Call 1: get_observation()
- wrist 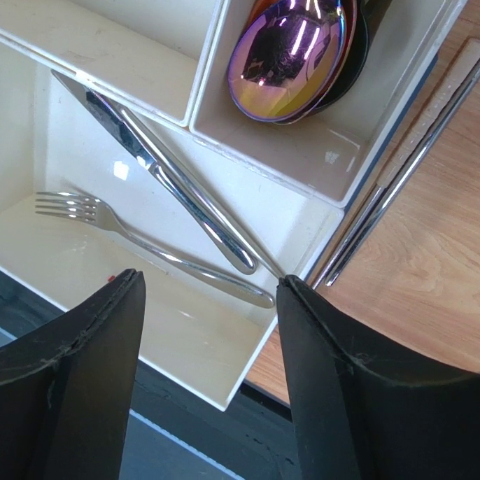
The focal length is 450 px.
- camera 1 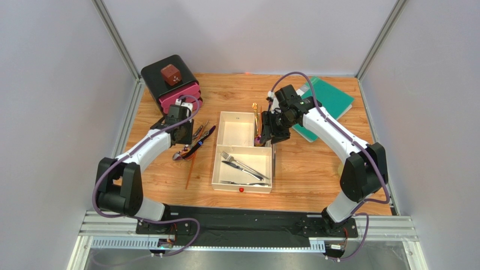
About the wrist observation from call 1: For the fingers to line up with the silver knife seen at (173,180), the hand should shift 24 mm left.
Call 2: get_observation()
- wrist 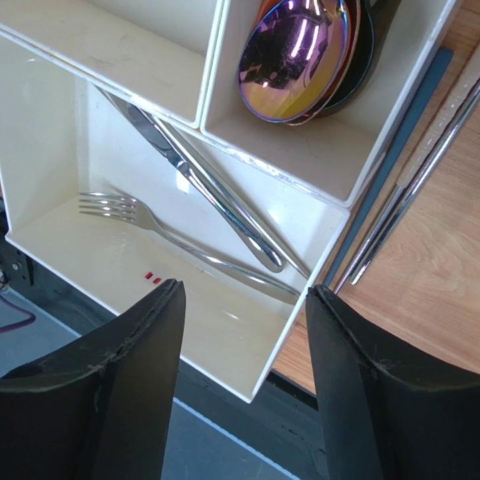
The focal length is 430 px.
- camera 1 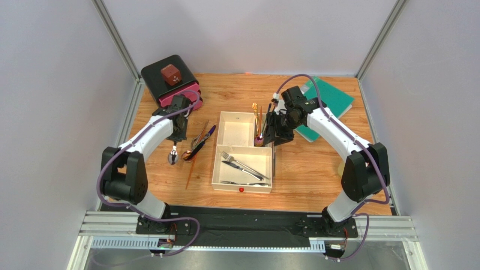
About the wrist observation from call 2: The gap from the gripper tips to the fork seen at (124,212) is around 233 mm.
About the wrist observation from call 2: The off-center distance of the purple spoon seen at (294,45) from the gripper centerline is 20 mm right.
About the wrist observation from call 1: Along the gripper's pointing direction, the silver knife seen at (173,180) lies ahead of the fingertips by 131 mm.
